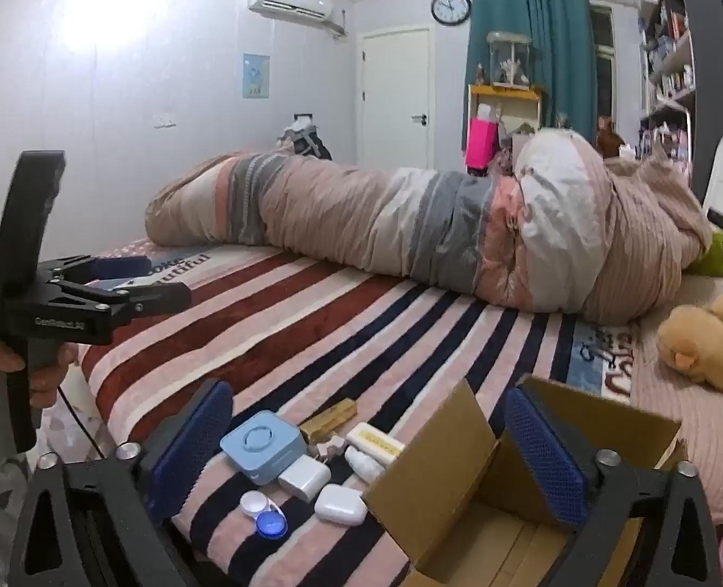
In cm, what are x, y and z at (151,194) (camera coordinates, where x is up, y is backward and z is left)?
(71.1, -196.2, 151.4)

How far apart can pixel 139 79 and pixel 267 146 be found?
1.334 meters

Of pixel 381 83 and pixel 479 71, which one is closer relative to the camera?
pixel 479 71

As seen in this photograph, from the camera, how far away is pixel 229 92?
216.7 cm

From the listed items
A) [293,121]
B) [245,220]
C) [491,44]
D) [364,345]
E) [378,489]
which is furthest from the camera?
[293,121]

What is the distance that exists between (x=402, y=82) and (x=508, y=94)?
122.0 cm

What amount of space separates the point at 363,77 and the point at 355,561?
3938 millimetres

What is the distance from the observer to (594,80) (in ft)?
5.872

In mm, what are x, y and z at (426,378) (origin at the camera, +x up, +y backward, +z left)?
(-130, -487, -98)

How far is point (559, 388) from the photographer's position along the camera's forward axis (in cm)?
20.9

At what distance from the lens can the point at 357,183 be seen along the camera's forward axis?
757 mm

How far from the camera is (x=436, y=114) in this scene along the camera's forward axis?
288.7 cm

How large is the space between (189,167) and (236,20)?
1348 mm

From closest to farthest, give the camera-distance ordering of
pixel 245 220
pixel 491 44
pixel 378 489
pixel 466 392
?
pixel 378 489 → pixel 466 392 → pixel 245 220 → pixel 491 44

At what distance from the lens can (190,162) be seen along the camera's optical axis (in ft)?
7.008

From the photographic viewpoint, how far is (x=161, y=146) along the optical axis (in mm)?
1896

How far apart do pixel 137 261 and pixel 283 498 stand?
283 millimetres

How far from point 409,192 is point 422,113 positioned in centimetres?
281.7

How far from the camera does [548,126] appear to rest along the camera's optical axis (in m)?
2.234

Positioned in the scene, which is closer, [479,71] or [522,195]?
[522,195]

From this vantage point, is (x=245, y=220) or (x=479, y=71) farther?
(x=479, y=71)

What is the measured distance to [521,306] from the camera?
64.0 cm

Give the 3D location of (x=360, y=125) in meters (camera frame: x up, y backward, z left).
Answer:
(1.906, -3.432, 0.013)
